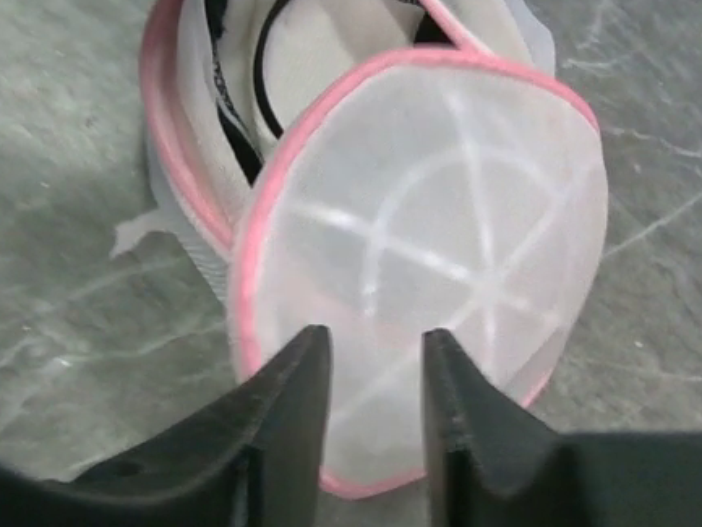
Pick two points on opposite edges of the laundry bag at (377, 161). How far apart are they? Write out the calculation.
Actual size ~ 15.2 cm
Opposite edges: (193, 260), (552, 69)
Size in pixels = sqrt((552 - 193)**2 + (260 - 69)**2) = 407 px
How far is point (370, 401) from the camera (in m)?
0.212
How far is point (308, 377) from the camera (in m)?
0.121
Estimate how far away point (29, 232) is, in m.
0.247
